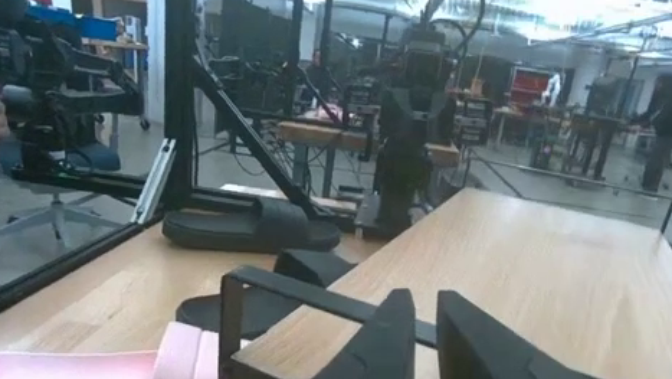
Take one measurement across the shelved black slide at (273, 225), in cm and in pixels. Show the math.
True size: about 22.8 cm
Endpoints: (163, 225), (334, 225)
Size in pixels = 334 - 163 = 171 px
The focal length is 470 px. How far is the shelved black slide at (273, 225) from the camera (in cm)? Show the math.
Depth = focal length * true size / size in pixels = 470 * 22.8 / 171 = 62.7 cm
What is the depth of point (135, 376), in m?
0.32
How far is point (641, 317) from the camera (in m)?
0.24
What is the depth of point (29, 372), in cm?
30.3
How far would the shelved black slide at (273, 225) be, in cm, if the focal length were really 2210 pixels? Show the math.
Depth = focal length * true size / size in pixels = 2210 * 22.8 / 171 = 294.7 cm
